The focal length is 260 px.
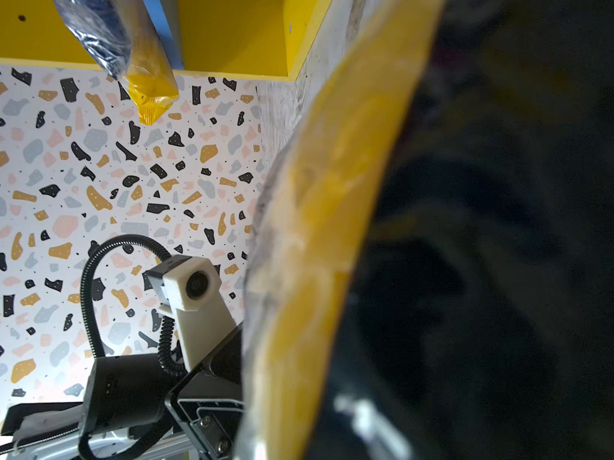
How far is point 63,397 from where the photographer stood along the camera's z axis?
27.86 inches

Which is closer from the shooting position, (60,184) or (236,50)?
(236,50)

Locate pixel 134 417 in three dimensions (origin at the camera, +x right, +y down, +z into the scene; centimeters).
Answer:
(-15.1, 15.4, 23.3)

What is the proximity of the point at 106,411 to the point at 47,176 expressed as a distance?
2.478ft

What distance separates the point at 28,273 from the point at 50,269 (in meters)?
0.046

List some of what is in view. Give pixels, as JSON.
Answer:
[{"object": "bag", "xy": [331, 198]}]

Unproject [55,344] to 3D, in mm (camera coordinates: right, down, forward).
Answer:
(-662, 282, 706)

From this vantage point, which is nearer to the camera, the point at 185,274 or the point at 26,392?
the point at 185,274

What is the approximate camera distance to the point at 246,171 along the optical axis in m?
0.812

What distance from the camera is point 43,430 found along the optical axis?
0.319 m

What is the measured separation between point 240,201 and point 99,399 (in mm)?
627

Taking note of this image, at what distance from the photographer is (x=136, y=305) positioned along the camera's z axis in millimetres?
750

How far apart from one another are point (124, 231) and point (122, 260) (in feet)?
0.244

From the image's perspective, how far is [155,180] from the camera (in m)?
0.758

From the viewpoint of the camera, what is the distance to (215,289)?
21.8cm

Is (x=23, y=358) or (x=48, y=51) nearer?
(x=48, y=51)

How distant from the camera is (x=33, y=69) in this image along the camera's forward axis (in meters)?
0.682

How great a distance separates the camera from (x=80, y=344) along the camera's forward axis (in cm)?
71.9
